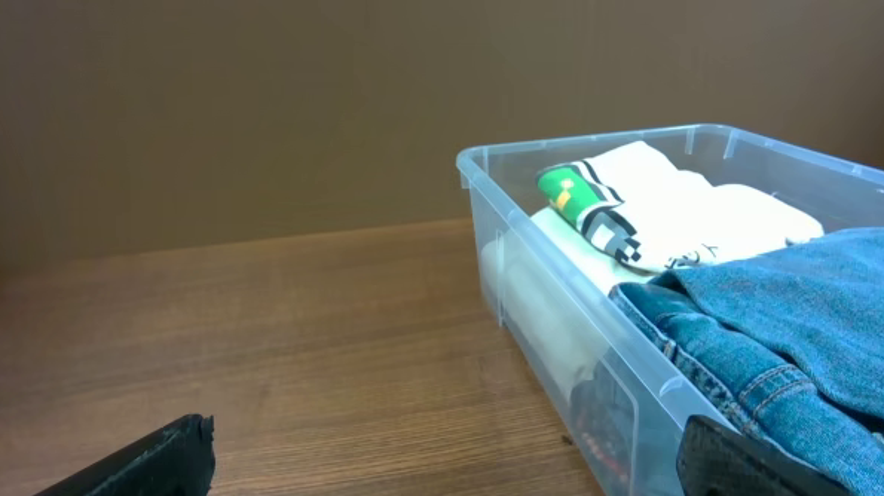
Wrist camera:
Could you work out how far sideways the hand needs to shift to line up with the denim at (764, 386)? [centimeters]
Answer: right by 11.7 centimeters
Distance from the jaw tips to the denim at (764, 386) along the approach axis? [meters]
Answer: 0.070 meters
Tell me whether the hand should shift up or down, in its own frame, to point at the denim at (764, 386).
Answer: down
